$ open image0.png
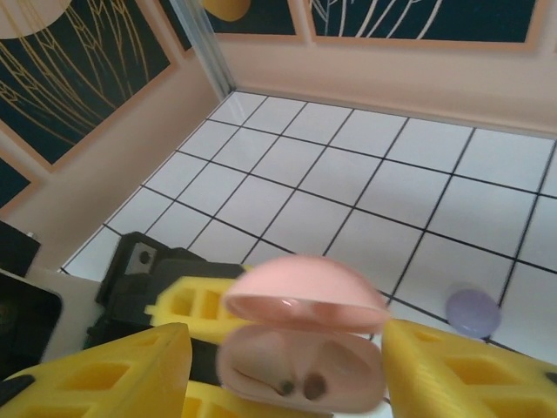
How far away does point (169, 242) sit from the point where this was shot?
I'd estimate 55.2 centimeters.
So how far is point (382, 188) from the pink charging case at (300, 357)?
Around 42.8 centimeters.
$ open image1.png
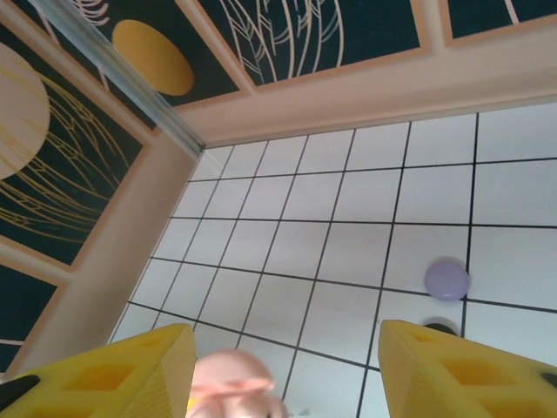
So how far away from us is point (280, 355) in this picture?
47.8 centimeters from the camera.
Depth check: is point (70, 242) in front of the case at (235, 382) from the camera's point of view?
No.
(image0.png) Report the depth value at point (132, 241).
15.7 centimeters from the camera.
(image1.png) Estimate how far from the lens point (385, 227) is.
50.2 centimeters from the camera.
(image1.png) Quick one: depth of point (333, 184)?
The camera is 59.6 centimeters from point (333, 184).
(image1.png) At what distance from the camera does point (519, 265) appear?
About 39.2 centimeters from the camera.
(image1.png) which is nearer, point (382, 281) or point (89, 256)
That's point (382, 281).
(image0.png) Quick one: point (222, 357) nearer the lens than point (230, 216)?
Yes.
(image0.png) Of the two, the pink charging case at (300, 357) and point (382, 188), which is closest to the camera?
Going with the pink charging case at (300, 357).
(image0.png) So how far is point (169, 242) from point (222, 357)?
Roughly 47.9 centimeters in a straight line.
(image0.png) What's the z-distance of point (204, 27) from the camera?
The camera is 71.9 centimeters from point (204, 27).
